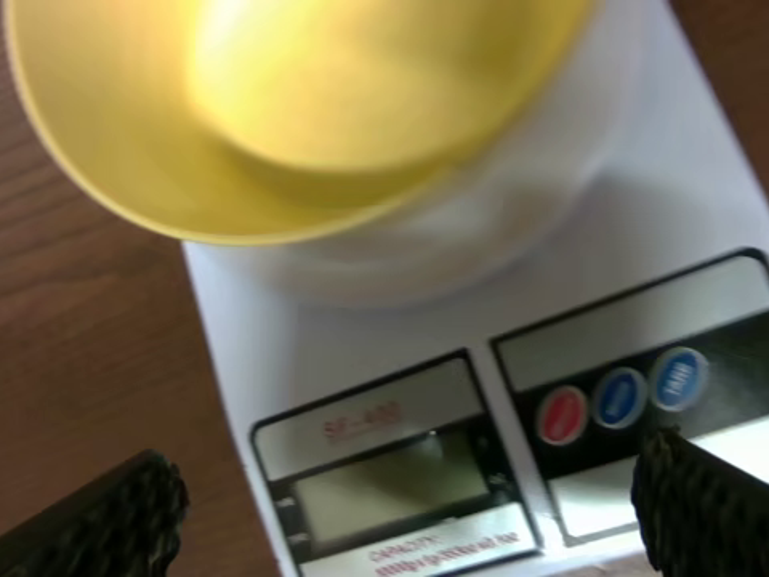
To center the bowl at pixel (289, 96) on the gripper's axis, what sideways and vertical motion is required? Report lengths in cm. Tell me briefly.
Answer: It's 3.0 centimeters left and 5.8 centimeters up.
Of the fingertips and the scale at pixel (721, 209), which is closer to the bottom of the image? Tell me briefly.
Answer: The fingertips are closer to the bottom edge than the scale at pixel (721, 209).
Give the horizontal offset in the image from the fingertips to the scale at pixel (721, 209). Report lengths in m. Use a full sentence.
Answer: To line the gripper up with the scale at pixel (721, 209), it needs to move 0.077 meters right.
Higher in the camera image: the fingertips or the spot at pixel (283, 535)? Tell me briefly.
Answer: In the camera image, the fingertips appear higher than the spot at pixel (283, 535).
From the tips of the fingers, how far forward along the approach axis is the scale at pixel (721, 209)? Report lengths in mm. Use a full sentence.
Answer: Only counting the approach direction, the scale at pixel (721, 209) is forward of the fingertip plane by 50 millimeters.
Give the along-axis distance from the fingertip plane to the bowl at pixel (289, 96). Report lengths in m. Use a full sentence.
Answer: Ignoring sideways offset, the bowl at pixel (289, 96) is ahead of the fingertips along the tool axis by 0.074 meters.
